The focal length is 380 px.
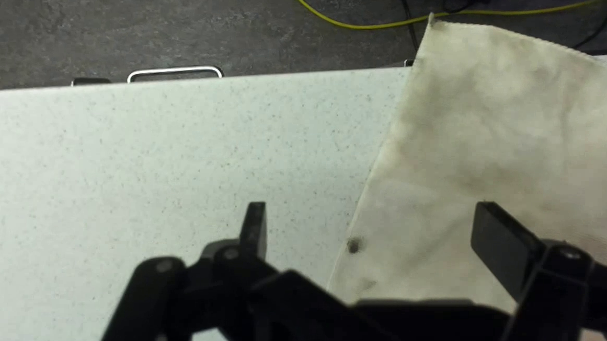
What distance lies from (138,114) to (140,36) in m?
0.985

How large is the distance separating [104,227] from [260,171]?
14.9 cm

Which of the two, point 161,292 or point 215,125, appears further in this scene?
point 215,125

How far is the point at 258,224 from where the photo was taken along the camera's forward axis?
0.440ft

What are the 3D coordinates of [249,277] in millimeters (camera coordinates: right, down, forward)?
(-15, 29, 104)

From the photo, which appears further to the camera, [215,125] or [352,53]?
[352,53]

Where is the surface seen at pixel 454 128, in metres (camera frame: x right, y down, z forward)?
(0.119, -0.033, 0.307)

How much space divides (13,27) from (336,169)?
127.9cm

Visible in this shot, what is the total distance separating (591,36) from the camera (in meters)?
1.076

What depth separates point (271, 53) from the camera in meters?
1.143

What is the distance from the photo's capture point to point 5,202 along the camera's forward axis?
331 mm

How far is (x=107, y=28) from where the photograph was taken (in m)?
1.146

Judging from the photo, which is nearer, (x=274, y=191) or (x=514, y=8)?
(x=274, y=191)

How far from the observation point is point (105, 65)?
117.0cm

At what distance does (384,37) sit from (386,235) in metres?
0.908

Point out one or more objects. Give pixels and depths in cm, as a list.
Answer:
- towel [502,133]: 30.7 cm

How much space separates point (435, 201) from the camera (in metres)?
0.323

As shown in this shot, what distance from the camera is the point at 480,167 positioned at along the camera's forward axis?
0.313 meters
